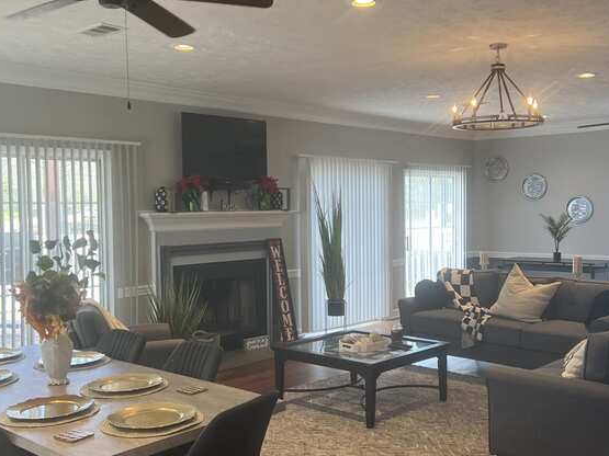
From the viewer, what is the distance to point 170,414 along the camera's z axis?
8.17ft

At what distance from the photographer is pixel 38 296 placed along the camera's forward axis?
289 cm

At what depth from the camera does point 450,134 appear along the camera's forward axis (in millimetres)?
9728

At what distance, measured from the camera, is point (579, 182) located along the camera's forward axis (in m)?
9.22

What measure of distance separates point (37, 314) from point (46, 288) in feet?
0.38

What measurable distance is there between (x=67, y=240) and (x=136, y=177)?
10.6 ft

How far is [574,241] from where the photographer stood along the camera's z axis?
9.26 meters

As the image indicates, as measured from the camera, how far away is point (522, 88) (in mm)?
6248

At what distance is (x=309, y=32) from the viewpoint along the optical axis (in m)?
4.14

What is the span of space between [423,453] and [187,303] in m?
2.75

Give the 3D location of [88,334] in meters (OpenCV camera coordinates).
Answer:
(-1.48, 0.73, 4.57)

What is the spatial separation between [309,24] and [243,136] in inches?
114

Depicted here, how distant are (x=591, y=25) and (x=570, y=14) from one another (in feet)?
1.05

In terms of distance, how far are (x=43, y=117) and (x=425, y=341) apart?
3.54 meters

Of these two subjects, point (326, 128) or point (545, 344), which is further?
point (326, 128)

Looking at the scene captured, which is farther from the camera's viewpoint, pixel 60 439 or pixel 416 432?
pixel 416 432

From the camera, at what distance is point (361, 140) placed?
27.4ft

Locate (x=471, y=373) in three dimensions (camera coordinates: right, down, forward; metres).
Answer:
(1.51, 1.32, 6.03)

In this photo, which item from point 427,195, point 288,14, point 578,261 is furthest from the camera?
point 427,195

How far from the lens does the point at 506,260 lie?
9.77 meters

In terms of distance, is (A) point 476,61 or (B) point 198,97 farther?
(B) point 198,97

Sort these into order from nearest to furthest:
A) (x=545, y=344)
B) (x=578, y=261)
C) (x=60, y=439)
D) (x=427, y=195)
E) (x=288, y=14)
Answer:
1. (x=60, y=439)
2. (x=288, y=14)
3. (x=545, y=344)
4. (x=578, y=261)
5. (x=427, y=195)

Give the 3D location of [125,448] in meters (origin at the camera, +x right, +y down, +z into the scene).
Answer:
(-0.58, 0.72, 2.18)
